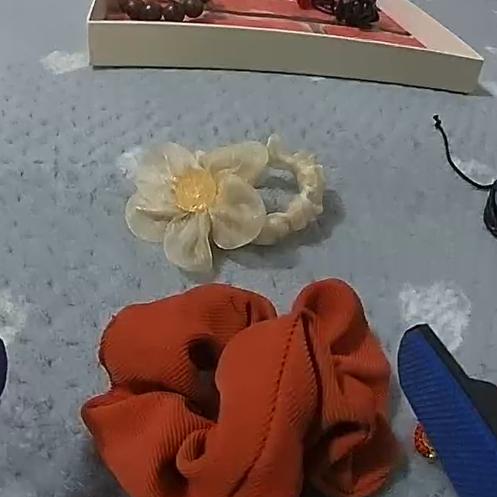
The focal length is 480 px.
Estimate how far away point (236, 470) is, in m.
0.086
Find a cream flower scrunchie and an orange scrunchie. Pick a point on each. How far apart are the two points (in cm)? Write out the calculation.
Cream flower scrunchie: pixel (197, 199), depth ≈ 19.8 cm
Orange scrunchie: pixel (214, 457), depth ≈ 8.9 cm
Offset in the image plane ≈ 5.3 cm
Depth offset = 19.8 − 8.9 = 10.9 cm
Distance = √(offset in the image plane² + depth offset²) = √(5.3² + 10.9²) = 12.1 cm
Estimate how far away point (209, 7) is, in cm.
45.8
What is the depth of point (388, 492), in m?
0.118
